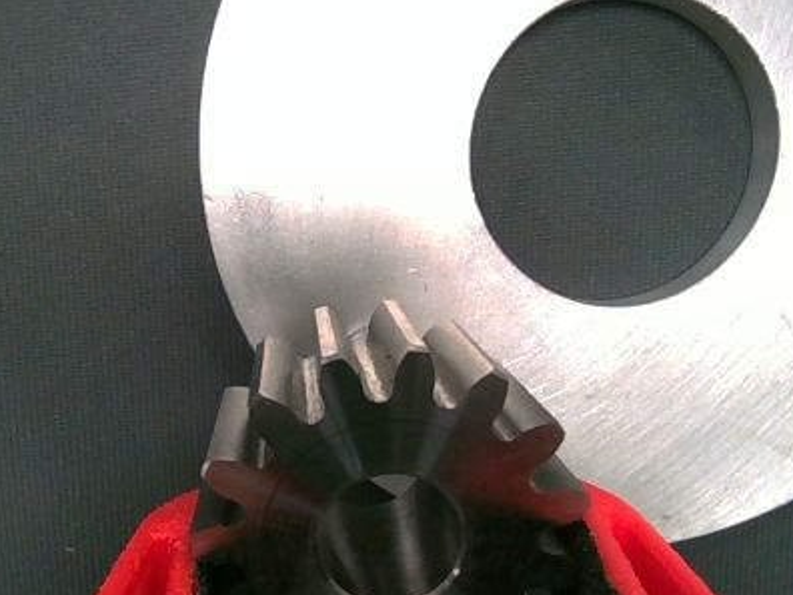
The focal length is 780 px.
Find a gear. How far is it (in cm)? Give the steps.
Position in the image: (361, 441)
Edges: (208, 453), (553, 570)
Span in pixels = √((553 − 208)² + (570 − 453)²) = 364 px
Real span ≈ 3.9 cm
Depth = focal length × real span ÷ span in pixels = 780 × 3.9 ÷ 364 = 8.4 cm
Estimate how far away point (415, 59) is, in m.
0.122
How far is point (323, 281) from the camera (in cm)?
12.7
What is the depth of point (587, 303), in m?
0.130
